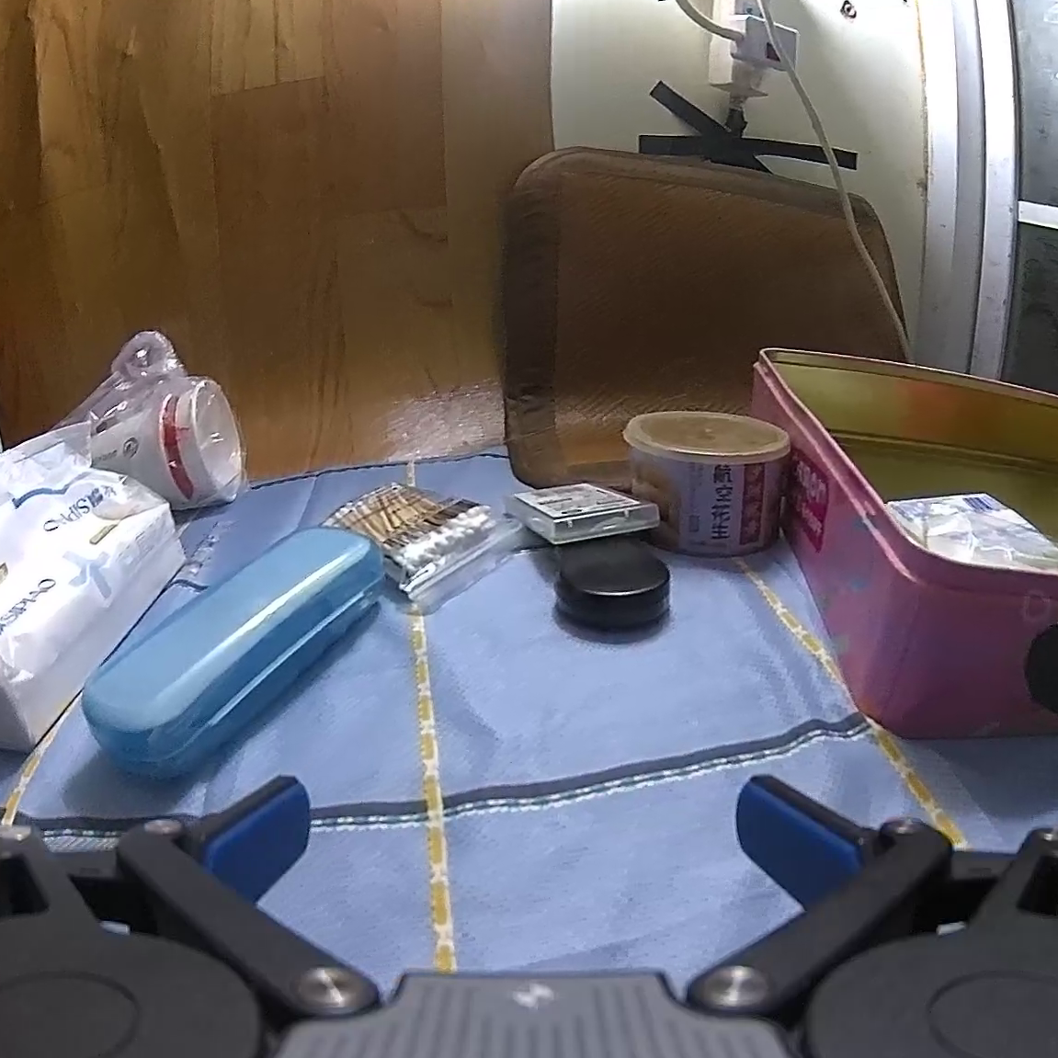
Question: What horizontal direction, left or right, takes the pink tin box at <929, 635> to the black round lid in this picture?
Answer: left

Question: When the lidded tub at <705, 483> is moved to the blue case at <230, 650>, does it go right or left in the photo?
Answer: left

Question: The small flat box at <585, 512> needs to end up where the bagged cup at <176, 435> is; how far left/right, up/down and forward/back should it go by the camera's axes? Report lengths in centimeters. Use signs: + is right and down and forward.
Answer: [-25.8, -7.1, +7.3]

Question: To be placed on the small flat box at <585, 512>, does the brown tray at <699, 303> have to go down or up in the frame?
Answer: down

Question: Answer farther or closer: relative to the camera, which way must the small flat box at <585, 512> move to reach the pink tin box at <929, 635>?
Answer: closer

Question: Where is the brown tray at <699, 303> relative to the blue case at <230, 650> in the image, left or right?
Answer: right

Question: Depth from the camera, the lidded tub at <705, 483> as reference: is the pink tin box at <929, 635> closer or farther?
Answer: closer

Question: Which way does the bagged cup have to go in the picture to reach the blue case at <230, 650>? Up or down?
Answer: down

